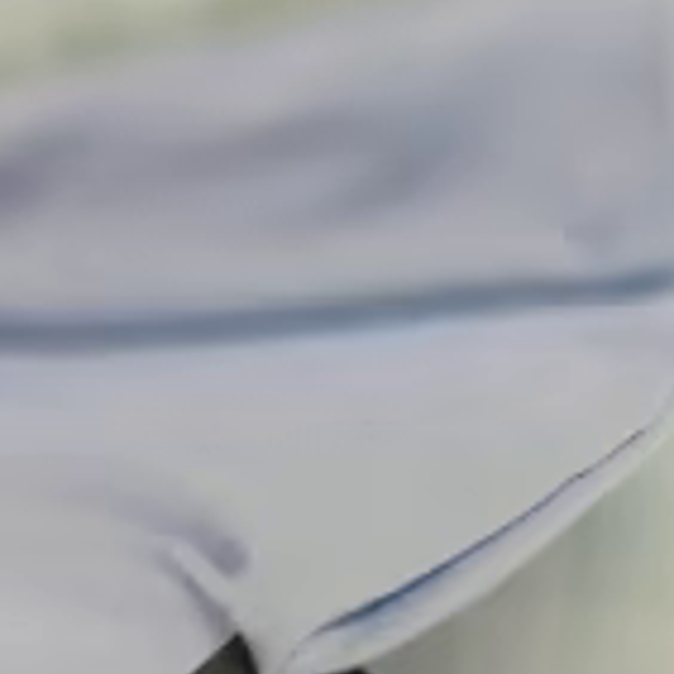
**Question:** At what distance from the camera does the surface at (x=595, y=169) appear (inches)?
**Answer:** Estimated at 15.5in.

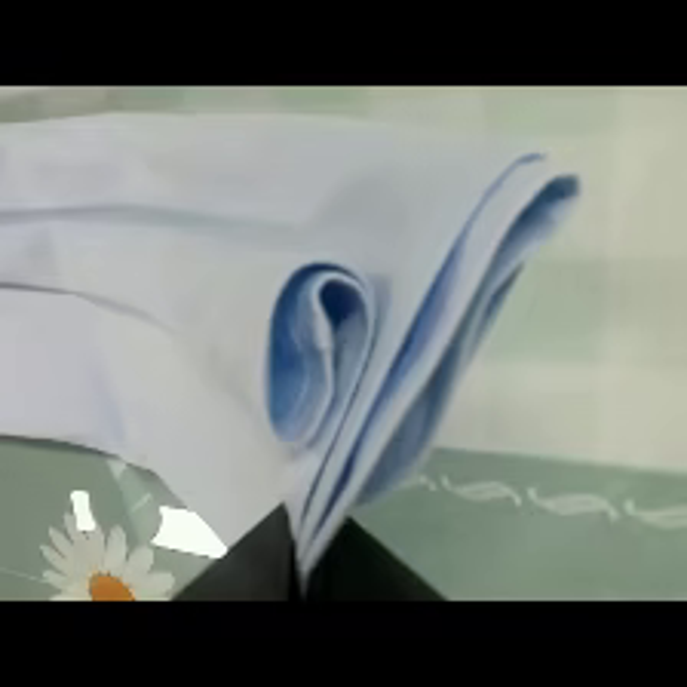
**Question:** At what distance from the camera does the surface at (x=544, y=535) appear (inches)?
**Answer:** Estimated at 11.5in.

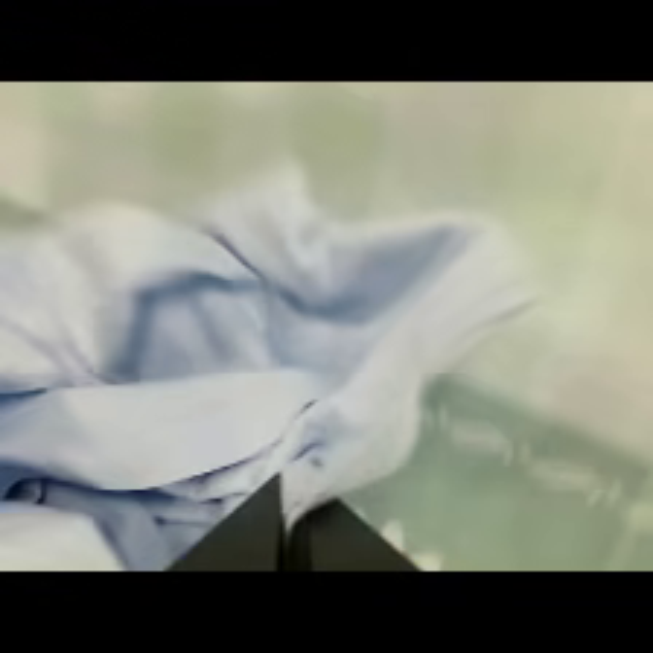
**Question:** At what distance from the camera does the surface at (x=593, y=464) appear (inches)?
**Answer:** Estimated at 9.9in.

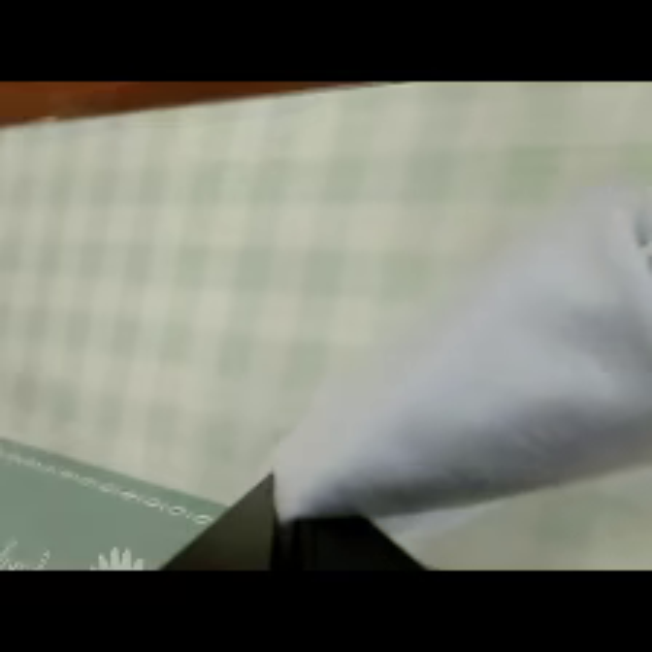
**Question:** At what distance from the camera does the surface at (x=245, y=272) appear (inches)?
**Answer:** Estimated at 24.3in.

